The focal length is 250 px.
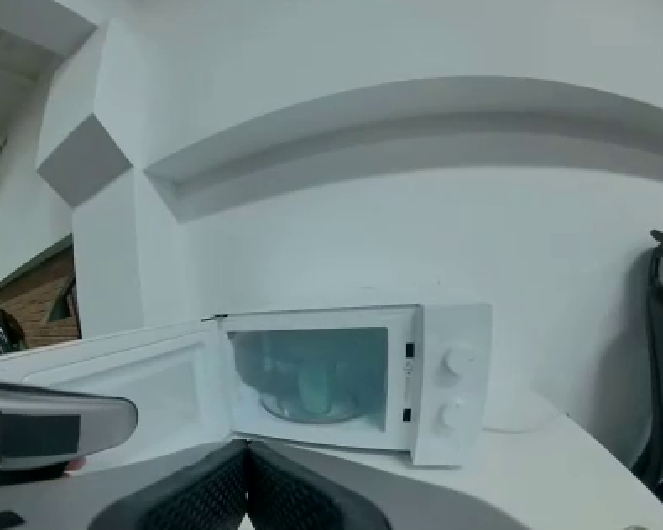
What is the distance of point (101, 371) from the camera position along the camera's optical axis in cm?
18.5

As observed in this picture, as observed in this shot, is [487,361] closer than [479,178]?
Yes

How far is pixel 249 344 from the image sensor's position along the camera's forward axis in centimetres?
43.1

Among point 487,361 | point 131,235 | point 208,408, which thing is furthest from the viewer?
point 131,235

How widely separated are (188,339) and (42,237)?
1.307 meters

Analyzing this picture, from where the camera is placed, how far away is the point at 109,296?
579 mm

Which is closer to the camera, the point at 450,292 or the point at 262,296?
the point at 450,292

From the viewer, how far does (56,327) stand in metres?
0.878

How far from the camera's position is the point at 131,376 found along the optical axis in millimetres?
227

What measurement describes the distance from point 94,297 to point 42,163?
0.529 meters

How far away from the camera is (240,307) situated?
709mm

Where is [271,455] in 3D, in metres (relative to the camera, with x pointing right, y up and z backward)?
(-0.020, -0.073, -0.079)

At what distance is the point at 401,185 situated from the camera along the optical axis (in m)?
0.676

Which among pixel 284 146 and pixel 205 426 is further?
pixel 284 146

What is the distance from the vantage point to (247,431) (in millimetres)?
390

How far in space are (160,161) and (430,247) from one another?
2.526ft

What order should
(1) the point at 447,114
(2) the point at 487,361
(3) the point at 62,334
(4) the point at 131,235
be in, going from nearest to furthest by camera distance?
(2) the point at 487,361, (4) the point at 131,235, (1) the point at 447,114, (3) the point at 62,334

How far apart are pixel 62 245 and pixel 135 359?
3.916 ft

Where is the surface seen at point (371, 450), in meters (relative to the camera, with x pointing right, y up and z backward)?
(0.086, -0.305, -0.370)

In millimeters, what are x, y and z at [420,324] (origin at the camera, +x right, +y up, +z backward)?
(124, -78, -350)

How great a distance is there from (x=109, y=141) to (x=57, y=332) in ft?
4.085

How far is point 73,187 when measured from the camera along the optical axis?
594mm

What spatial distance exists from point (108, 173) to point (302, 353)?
0.800 m
